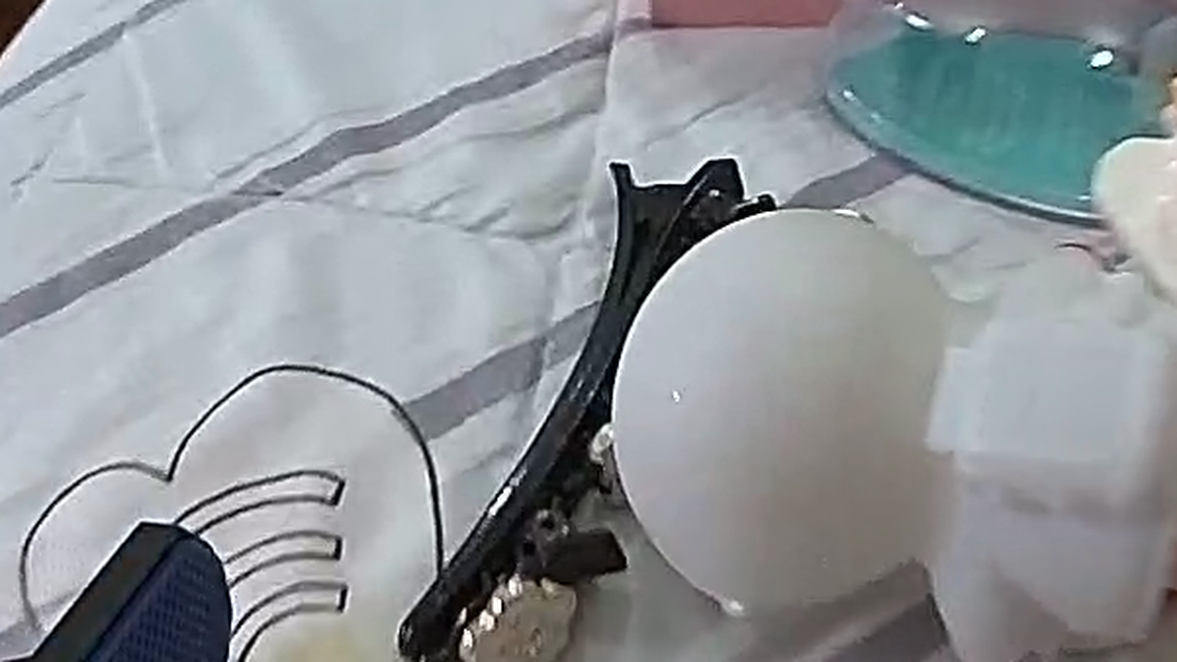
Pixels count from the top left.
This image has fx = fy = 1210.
Is the white globe @ (776, 416) narrow enough relative to a 50 mm gripper opening?
Answer:
yes
the move from the white globe @ (776, 416) to the black hair clip @ (555, 482) in camera left/right, up/down, forward/back? Report lengths in mm.
Answer:
left: 27 mm, down: 14 mm and forward: 26 mm
